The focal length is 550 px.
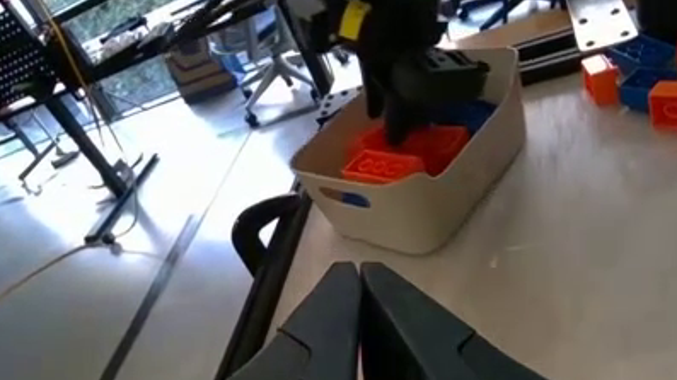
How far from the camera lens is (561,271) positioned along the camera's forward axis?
0.387 m

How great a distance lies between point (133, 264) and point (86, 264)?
346 millimetres

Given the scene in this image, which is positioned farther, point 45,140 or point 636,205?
point 45,140

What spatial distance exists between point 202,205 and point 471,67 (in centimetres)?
229.8

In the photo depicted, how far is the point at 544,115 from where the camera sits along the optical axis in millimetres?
537

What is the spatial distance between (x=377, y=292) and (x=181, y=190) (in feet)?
9.085

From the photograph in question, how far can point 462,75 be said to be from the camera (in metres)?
0.368

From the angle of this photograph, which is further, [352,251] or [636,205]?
[352,251]

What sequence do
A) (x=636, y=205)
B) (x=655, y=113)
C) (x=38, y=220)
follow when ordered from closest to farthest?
(x=636, y=205) → (x=655, y=113) → (x=38, y=220)

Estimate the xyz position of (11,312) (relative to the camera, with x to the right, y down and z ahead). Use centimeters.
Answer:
(-153.7, 57.7, 244.8)

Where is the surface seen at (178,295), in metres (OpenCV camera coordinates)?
(-0.610, 0.401, 2.046)

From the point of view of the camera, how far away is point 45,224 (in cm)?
309.7

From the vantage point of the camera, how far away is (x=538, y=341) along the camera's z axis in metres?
0.351

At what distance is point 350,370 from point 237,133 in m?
3.029

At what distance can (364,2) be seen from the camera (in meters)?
0.385

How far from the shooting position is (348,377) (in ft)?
0.213

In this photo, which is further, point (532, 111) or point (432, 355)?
point (532, 111)

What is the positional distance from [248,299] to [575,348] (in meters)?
0.256

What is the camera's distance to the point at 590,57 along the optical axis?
1.728ft

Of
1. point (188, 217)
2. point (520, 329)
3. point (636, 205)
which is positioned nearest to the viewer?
point (520, 329)

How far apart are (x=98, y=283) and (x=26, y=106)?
31.80 inches

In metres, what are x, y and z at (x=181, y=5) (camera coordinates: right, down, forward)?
(-0.663, -0.775, 2.281)

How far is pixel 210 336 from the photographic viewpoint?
178.9 centimetres
